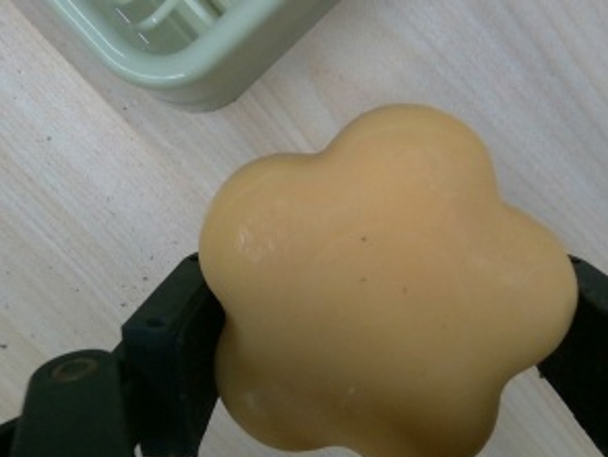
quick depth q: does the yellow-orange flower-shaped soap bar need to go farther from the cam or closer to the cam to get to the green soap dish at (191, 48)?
Farther

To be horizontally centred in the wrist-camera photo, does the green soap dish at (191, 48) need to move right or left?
Right

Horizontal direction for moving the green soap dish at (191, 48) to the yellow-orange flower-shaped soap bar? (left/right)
Right

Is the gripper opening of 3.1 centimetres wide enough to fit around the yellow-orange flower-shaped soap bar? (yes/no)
No

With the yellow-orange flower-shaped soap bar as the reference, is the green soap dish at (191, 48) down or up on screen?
Up

